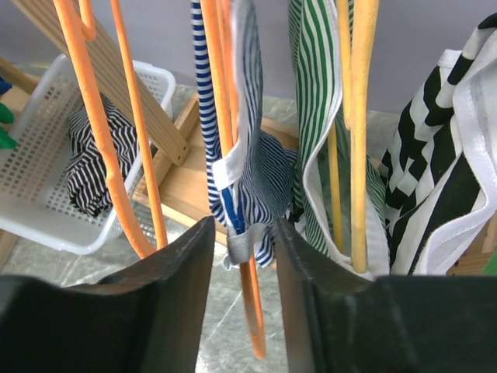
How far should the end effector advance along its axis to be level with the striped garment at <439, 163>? 7.3 cm
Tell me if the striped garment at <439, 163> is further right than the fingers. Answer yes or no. yes
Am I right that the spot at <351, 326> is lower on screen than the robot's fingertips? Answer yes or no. yes
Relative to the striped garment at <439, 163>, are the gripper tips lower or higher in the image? lower
